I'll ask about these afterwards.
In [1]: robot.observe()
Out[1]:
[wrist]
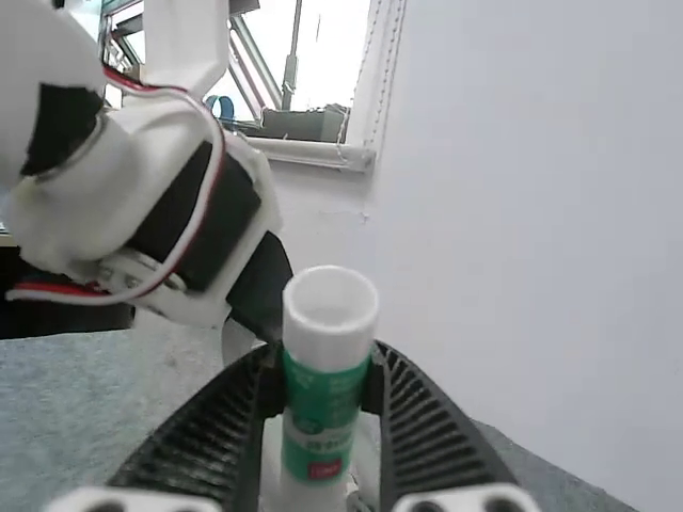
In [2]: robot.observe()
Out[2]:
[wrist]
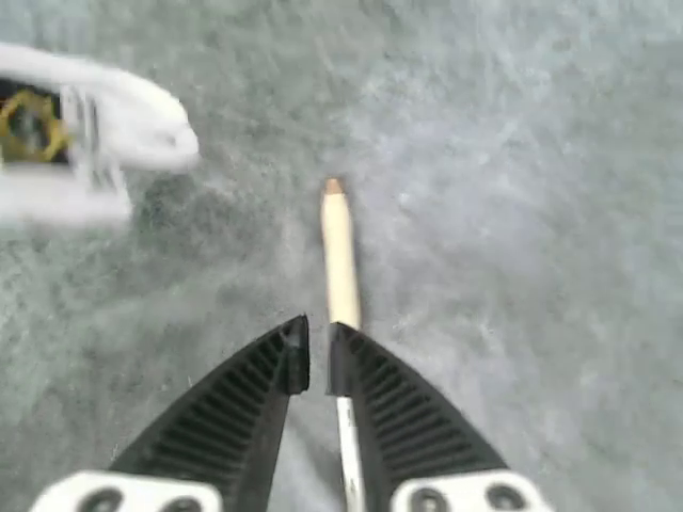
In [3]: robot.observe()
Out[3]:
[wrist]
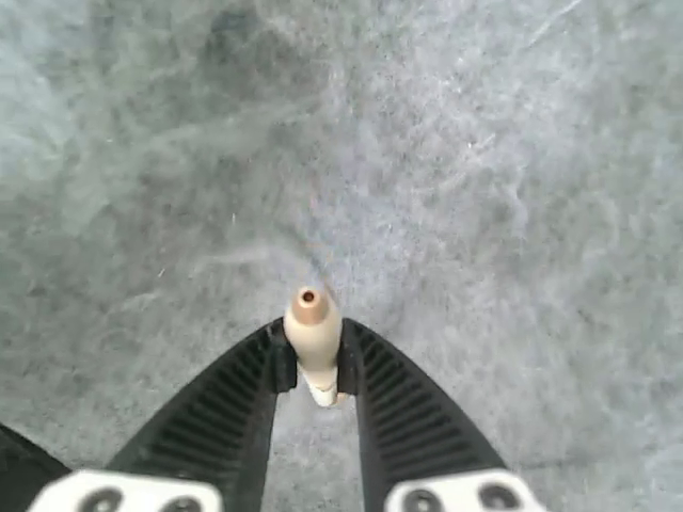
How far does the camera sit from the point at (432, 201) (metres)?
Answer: 0.21 m
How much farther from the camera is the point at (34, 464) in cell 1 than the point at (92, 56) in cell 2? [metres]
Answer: 0.14 m
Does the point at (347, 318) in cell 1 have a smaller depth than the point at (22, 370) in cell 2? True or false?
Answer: true
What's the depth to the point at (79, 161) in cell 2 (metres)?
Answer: 0.18 m
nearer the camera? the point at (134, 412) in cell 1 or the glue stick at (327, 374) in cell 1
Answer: the glue stick at (327, 374) in cell 1
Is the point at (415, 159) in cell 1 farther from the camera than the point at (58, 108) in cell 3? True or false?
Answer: true
